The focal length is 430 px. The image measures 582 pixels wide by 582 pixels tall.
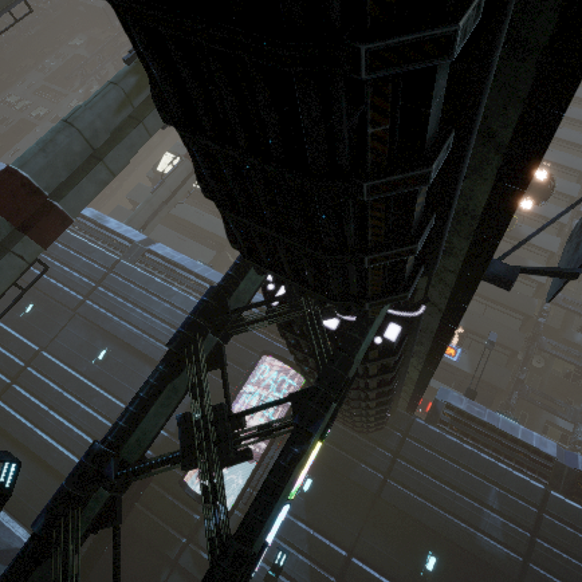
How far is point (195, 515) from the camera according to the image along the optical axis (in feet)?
62.8

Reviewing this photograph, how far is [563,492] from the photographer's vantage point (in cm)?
1717

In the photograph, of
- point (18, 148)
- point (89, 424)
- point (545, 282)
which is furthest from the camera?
point (18, 148)

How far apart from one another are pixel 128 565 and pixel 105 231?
57.5 ft

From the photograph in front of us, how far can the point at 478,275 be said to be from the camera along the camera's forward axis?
7.30 meters

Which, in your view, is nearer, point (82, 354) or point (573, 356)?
point (82, 354)

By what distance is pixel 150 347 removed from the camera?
2280 cm

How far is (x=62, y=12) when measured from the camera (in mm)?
61702

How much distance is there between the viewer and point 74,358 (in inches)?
926

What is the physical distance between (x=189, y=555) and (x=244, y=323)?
1430 cm

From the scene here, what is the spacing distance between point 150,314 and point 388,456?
14004mm

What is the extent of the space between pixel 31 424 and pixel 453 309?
2135 cm

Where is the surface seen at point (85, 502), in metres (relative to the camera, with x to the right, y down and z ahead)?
(-3.07, 3.19, 7.14)

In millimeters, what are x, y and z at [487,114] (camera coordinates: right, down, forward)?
(2238, -2004, 4540)

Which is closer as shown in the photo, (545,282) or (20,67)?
(545,282)

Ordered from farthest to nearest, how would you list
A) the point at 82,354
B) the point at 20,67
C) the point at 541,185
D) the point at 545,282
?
the point at 20,67 → the point at 545,282 → the point at 82,354 → the point at 541,185

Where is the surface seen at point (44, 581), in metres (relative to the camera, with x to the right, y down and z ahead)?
(-3.65, 4.37, 7.25)

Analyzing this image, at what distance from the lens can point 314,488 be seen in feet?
61.9

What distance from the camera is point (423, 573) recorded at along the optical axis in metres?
16.9

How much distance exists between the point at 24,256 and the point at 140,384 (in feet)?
37.1

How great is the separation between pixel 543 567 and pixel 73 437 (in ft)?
67.9

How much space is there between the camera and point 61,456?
21.2 meters

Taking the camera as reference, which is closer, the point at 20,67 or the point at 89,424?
the point at 89,424
